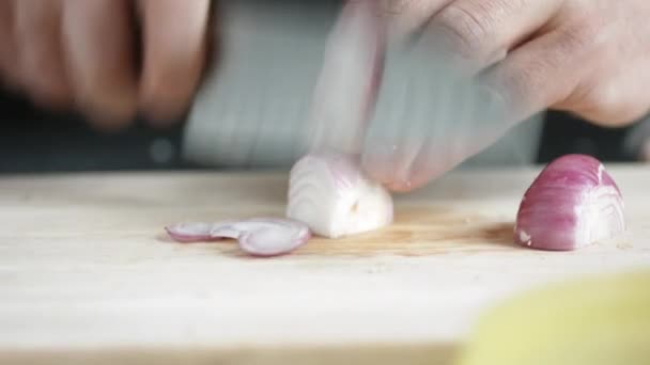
[request] camera to the white onion flesh located at <337, 196> distance pls
[inches]
[reply] 16.3 inches
[request] camera to pixel <281, 66> longer than camera to pixel <115, 263>?
[reply] Yes
[request] In this picture, how far from the camera is the chopped onion piece located at <570, 206>, in inches?
[reply] 15.8 inches
[request] For this image, determine the depth of pixel <444, 161>. [inches]
[reply] 16.9 inches
[request] Is distance camera to pixel <613, 101> smaller than 10 inches?
[reply] No
